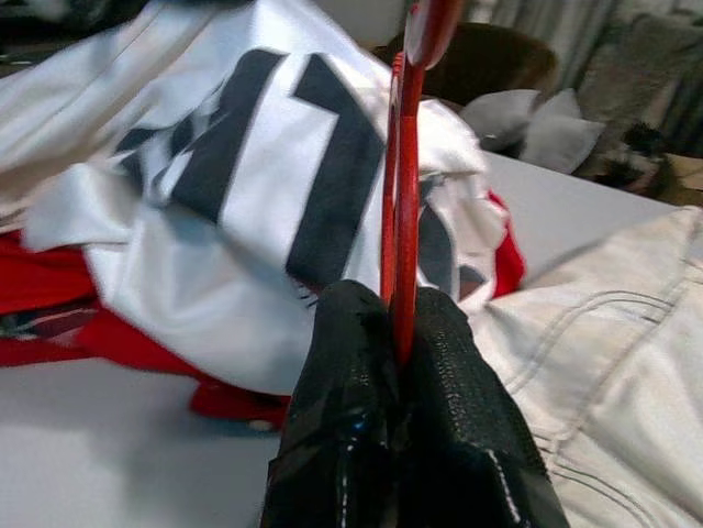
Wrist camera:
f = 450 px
between point (x=509, y=270) and point (x=270, y=195) which is further from camera
=> Point (x=509, y=270)
What's the as-the-crow-flies distance from point (x=657, y=292) to point (x=509, y=270)? Roughly is fine.
=> 11 centimetres
what is distance of point (x=681, y=407) to the camera
Roughly is fine.
=> 22 centimetres
Give me the range from the camera to point (x=398, y=317). Roughly is fine.
=> 7 centimetres
In terms of distance to the camera, which is greater: point (x=657, y=292) or point (x=198, y=327)?
=> Point (x=657, y=292)
what depth is point (x=151, y=484) at
Roughly is fine.
=> 20 centimetres
If you stretched a string from point (x=151, y=484) straight to point (x=270, y=195), how long would it be? Roughly is fine.
=> 14 centimetres
